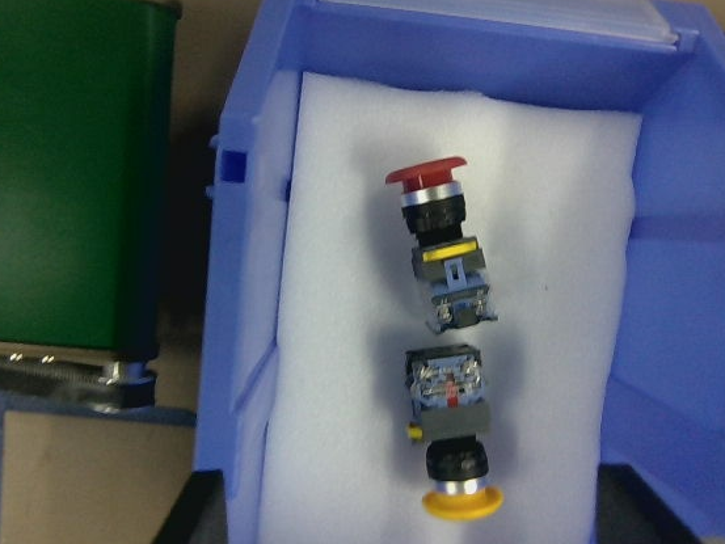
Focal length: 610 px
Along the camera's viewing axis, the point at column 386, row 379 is 12.8 in out.
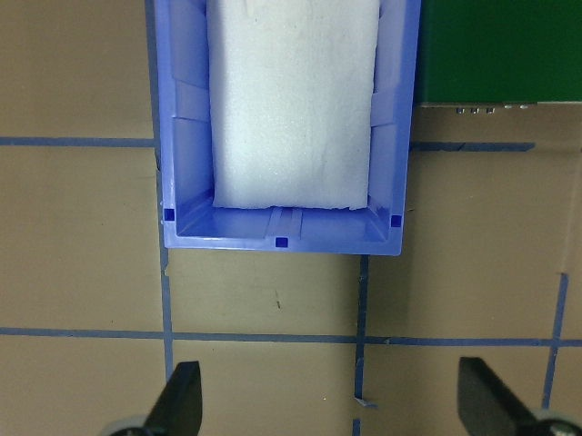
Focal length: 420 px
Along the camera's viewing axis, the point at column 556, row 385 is 20.7 in out.
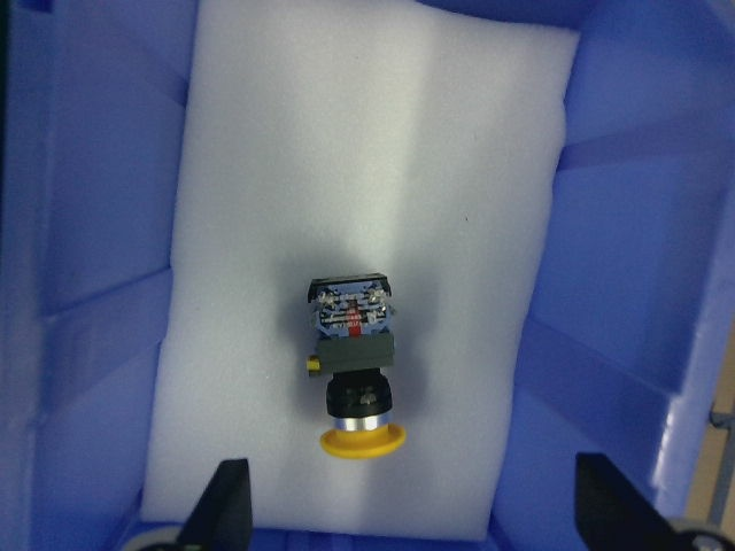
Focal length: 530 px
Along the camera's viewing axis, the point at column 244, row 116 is 10.0 in out.
